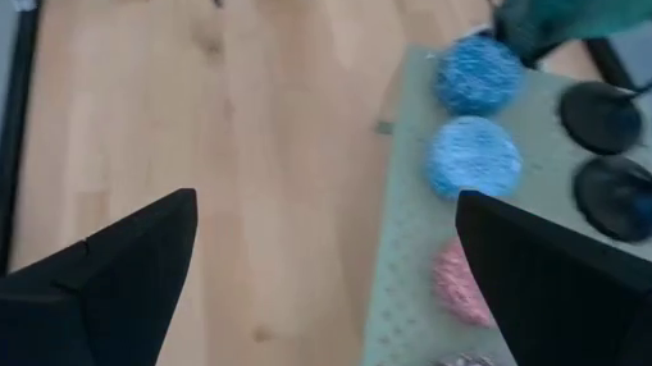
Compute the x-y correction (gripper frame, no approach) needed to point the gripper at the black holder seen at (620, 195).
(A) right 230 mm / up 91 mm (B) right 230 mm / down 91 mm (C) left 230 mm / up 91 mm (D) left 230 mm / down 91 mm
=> (B)
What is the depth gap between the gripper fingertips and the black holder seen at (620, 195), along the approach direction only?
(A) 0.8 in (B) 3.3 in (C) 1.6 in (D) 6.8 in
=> (D)
